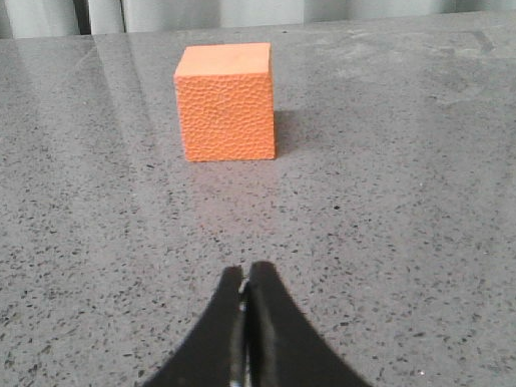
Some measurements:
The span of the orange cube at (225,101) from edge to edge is 59mm.
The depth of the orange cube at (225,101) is 301mm.
